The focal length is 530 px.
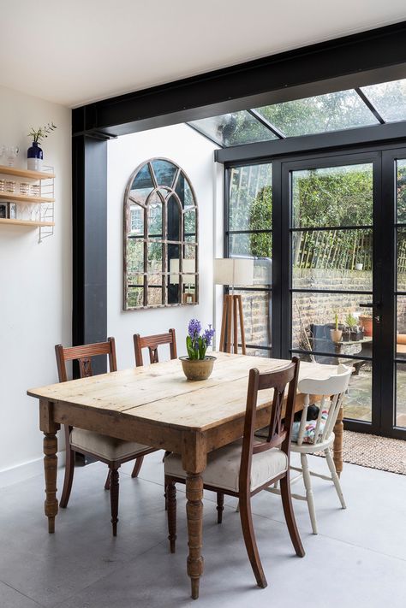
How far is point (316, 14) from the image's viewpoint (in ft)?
7.88

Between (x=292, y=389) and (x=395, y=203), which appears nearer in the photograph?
(x=292, y=389)

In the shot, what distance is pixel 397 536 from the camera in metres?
2.73

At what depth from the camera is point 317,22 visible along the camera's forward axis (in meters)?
2.48

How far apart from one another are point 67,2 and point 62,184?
5.01 ft

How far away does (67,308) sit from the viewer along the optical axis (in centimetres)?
375

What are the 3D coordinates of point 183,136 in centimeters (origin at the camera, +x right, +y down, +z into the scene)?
(-17, -148, 466)

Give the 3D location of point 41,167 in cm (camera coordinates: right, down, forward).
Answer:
(-108, -92, 355)

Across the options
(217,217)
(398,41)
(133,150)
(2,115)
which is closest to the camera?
(398,41)

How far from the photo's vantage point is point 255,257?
4980 mm

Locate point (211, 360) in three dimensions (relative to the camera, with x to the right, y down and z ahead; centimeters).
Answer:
(5, 32, 295)

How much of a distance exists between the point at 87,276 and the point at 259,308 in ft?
6.00

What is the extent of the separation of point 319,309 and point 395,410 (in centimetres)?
104

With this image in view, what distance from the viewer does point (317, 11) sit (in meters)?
2.38

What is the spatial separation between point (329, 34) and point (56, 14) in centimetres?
130

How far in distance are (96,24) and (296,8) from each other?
3.07ft

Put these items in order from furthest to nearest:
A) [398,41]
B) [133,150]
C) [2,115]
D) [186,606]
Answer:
[133,150]
[2,115]
[398,41]
[186,606]

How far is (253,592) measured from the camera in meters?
2.25

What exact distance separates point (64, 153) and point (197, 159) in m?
1.46

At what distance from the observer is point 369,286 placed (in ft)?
14.4

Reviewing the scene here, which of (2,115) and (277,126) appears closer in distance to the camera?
(2,115)

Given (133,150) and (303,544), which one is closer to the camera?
(303,544)

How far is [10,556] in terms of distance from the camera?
2.54 m
